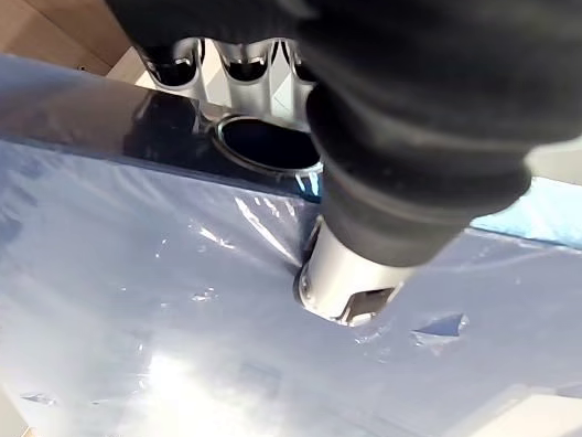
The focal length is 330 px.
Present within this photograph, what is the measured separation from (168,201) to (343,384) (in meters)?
0.12

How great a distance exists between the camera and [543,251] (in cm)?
10.2

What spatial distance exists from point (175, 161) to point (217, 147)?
0.01 metres

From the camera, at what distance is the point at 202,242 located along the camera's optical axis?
0.345 ft

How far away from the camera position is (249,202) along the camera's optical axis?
0.311 feet

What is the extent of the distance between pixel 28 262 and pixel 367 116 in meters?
0.13

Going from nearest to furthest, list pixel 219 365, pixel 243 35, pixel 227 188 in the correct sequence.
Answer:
pixel 243 35
pixel 227 188
pixel 219 365

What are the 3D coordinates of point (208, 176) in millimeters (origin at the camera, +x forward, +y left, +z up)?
(92, 22, 12)

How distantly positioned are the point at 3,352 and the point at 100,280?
0.08 meters

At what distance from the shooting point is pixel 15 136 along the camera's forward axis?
3.57 inches

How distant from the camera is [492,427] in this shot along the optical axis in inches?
6.81

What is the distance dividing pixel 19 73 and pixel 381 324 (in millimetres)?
149

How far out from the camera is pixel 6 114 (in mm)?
95

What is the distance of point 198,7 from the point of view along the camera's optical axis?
0.198ft

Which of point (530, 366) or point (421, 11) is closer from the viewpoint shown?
point (421, 11)

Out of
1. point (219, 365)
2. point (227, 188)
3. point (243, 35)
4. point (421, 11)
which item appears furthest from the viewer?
point (219, 365)

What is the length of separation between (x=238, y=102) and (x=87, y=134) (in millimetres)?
51

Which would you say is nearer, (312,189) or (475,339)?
(312,189)

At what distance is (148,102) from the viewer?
110mm

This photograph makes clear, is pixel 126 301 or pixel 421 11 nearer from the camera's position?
pixel 421 11

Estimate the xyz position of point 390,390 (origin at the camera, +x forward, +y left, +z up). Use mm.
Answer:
(155, -46, -79)

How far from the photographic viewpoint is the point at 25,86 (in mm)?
105

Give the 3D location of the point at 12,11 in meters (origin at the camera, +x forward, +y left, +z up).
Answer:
(0.523, 0.433, 0.322)
